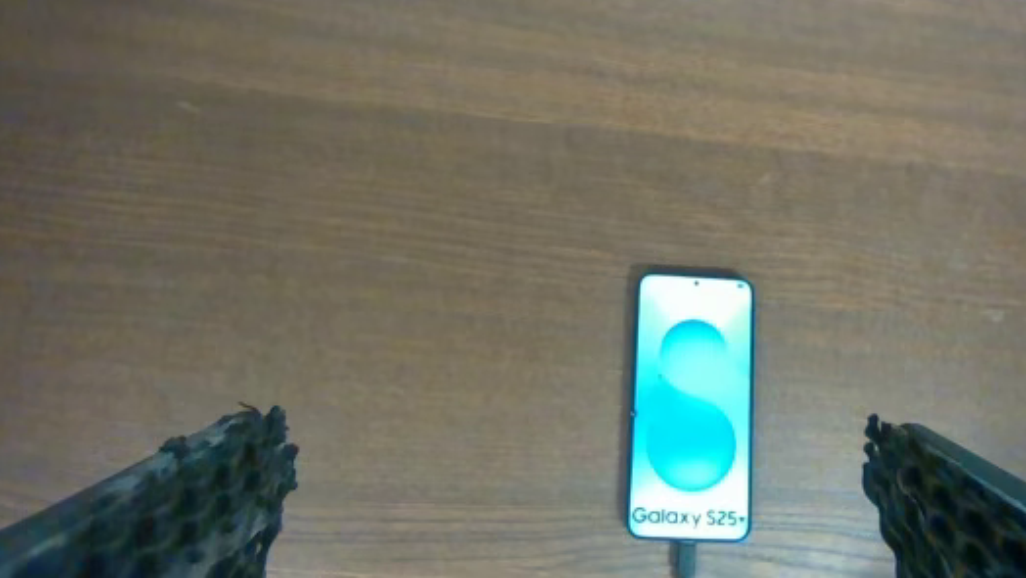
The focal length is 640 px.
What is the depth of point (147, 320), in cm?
37.5
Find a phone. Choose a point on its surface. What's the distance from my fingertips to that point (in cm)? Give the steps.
Where the fingertips would meet: pixel (586, 451), depth ≈ 9.5 cm
Phone: pixel (690, 502), depth ≈ 38.0 cm
Forward = object depth − fingertip depth = 38.0 − 9.5 = 28.5 cm
Right of the fingertips ≈ 5.9 cm
Down from the fingertips ≈ 13.2 cm
Distance = √(forward² + right² + down²) = √(28.5² + 5.9² + 13.2²) = 32.0 cm
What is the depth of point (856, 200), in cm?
43.9
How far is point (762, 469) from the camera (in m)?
0.397
